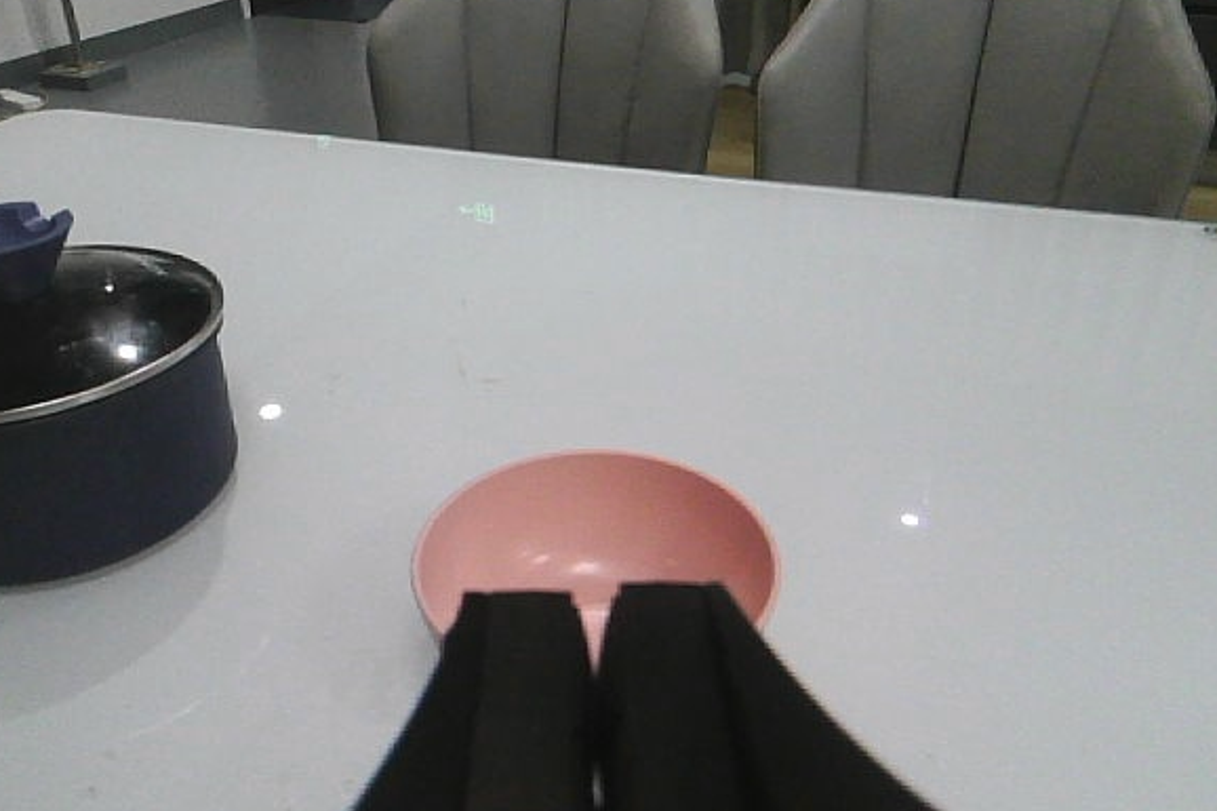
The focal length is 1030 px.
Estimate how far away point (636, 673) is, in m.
0.10
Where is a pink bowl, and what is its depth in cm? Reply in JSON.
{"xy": [580, 523], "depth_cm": 43.6}
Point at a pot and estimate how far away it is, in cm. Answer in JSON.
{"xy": [68, 428], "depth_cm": 41.7}
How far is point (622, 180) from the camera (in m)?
0.91
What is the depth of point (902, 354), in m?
0.63
